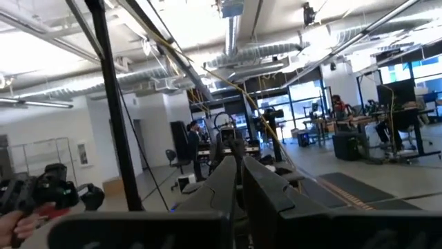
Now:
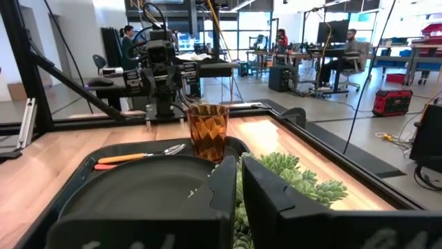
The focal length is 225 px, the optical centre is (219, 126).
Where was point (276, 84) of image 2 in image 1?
[344, 153]
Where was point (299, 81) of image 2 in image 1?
[370, 146]
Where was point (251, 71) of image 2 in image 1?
[312, 140]
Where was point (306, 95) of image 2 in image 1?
[385, 162]
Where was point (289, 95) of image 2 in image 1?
[363, 163]
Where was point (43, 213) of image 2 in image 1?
out of view
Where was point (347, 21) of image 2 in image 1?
[410, 78]
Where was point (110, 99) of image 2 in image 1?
hidden
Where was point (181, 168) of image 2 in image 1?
out of view
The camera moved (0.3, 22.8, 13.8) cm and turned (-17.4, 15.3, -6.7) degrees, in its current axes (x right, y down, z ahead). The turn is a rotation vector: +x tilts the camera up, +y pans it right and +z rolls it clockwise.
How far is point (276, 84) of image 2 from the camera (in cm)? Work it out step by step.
Match in image 1: (344, 153)
Lens distortion: small
Without the rotation = (344, 153) rotated by (17.4, -15.3, 6.7) degrees = (274, 94)
Parallax in y = 94 − 84 = 10 px
Pixels from centre = 94 − 126 = -32 px
Depth = (focal length × move down − pixels from centre × move ahead) ÷ parallax = (225 × 22.8 − (-32) × 13.8) ÷ 10 = (5130 − (-441.6)) ÷ 10 = 5571.6 ÷ 10 = 557.2 cm
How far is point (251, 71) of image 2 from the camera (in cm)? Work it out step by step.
Match in image 1: (312, 140)
Lens distortion: small
Without the rotation = (312, 140) rotated by (17.4, -15.3, 6.7) degrees = (250, 79)
Parallax in y = 79 − 71 = 8 px, too small to triangulate
Depth by eye ≈ 645.6 cm
